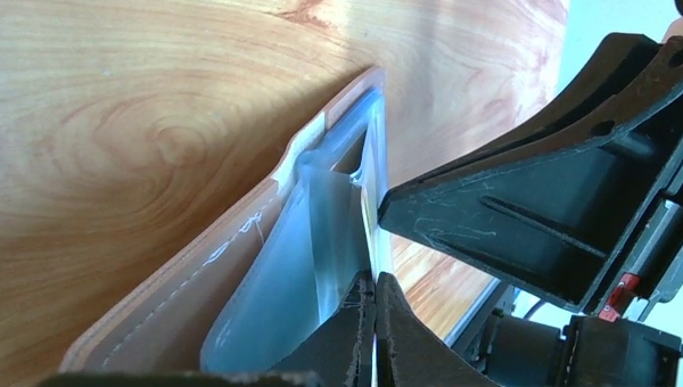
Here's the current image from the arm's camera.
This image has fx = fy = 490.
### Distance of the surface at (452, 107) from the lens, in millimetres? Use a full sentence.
In this image, the depth of the surface at (452, 107) is roughly 282 mm.

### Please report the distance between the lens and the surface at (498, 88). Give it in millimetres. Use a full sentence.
Seen from the camera, the surface at (498, 88) lies at a depth of 360 mm.

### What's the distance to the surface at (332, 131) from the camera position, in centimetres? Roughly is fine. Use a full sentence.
The estimated depth of the surface at (332, 131) from the camera is 17 cm.

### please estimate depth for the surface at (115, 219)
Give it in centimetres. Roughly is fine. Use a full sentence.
From the viewpoint of this photo, the surface at (115, 219) is 11 cm away.

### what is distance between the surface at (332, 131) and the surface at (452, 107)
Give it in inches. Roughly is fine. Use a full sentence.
Measured in 3D, the distance from the surface at (332, 131) to the surface at (452, 107) is 5 in.

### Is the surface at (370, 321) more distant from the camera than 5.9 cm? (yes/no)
Yes.

